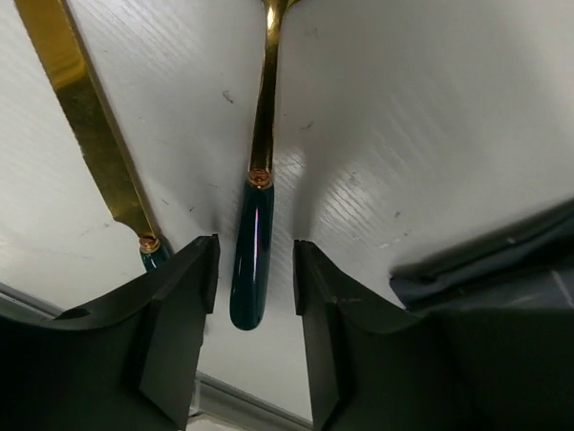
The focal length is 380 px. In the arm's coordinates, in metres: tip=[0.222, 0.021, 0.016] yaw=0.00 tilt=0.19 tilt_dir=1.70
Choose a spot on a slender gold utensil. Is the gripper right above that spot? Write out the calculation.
Slender gold utensil: pixel (40, 1)
Spot straight below the gripper: (253, 247)
Offset right in the image ≈ -0.055 m
Offset up in the image ≈ 0.087 m
Image right, in the arm's axes = (cos(yaw), sin(yaw)) = (cos(0.00), sin(0.00)) = (1.000, 0.000)
Image up, in the arm's axes = (-sin(yaw), cos(yaw)) = (0.000, 1.000)
Move = offset right · image right + offset up · image up = -0.055 · (1.000, 0.000) + 0.087 · (0.000, 1.000) = (-0.055, 0.087) m
Goal = tip + move = (0.222, 0.021) + (-0.055, 0.087) = (0.167, 0.108) m
Distance to move = √((-0.055)² + 0.087²) = 0.103 m
Lined up (within 0.02 m)? 0.103 ≥ 0.02, so no
